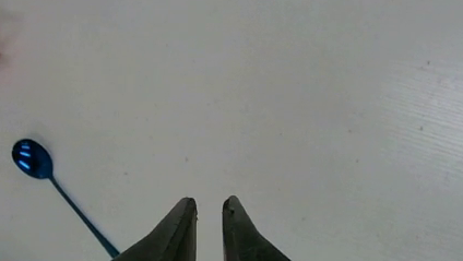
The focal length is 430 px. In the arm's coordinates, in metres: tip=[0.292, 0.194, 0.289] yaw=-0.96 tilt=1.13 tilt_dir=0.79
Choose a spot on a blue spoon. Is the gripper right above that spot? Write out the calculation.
Blue spoon: pixel (32, 158)
Spot straight below the gripper: (323, 229)
Error right in the image ≈ -0.317 m
Error up in the image ≈ 0.085 m
Image right, in the arm's axes = (cos(yaw), sin(yaw)) = (cos(-0.96), sin(-0.96)) = (0.574, -0.819)
Image up, in the arm's axes = (-sin(yaw), cos(yaw)) = (0.819, 0.574)
Move = error right × image right + error up × image up = -0.317 × (0.574, -0.819) + 0.085 × (0.819, 0.574) = (-0.112, 0.308) m
Target = tip + move = (0.292, 0.194) + (-0.112, 0.308) = (0.180, 0.502) m
Length of the move = √((-0.112)² + 0.308²) = 0.328 m
Lined up (within 0.02 m)? 0.328 ≥ 0.02, so no
